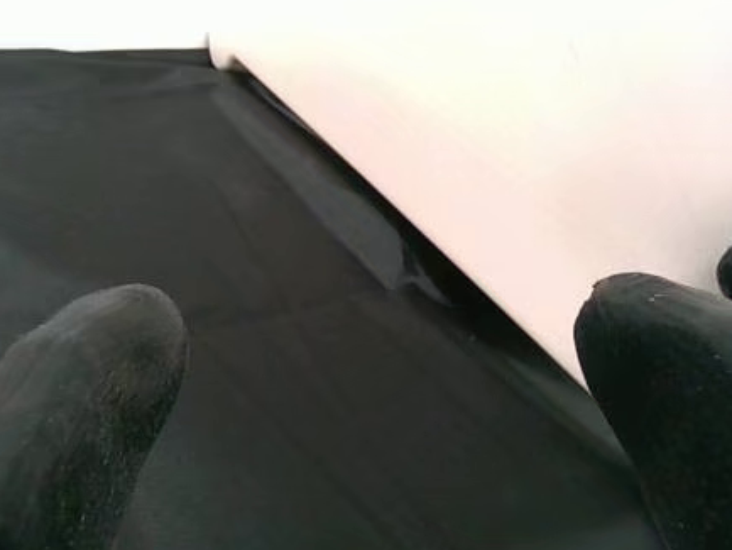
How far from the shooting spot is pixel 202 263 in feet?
0.97

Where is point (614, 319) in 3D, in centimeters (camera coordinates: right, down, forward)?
(3.2, 0.6, 9.1)

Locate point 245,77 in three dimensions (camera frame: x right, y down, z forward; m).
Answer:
(-0.089, -0.146, 0.502)

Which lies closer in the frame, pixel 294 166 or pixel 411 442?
pixel 411 442

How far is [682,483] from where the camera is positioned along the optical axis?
0.253 feet

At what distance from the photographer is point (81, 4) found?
1.433 feet

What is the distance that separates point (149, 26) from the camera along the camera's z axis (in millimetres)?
470

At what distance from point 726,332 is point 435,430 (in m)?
0.17

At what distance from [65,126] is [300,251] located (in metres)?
0.18

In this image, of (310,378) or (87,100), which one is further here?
(87,100)

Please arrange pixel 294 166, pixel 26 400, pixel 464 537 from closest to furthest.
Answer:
pixel 26 400, pixel 464 537, pixel 294 166

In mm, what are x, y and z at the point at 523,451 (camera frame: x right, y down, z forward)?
(53, 60, 240)

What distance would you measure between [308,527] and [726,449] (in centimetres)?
14.1

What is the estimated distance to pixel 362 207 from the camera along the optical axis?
0.39 m

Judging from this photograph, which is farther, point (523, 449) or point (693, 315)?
point (523, 449)

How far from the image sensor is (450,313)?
0.31 metres

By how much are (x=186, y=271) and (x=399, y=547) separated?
0.15 metres

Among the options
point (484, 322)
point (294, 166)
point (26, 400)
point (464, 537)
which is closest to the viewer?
point (26, 400)

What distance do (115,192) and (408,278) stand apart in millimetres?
151

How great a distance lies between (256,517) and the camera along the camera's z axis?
18.8 centimetres

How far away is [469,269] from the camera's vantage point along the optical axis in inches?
12.41

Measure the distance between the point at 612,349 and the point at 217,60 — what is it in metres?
0.47

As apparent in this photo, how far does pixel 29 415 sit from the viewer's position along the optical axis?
2.48 inches
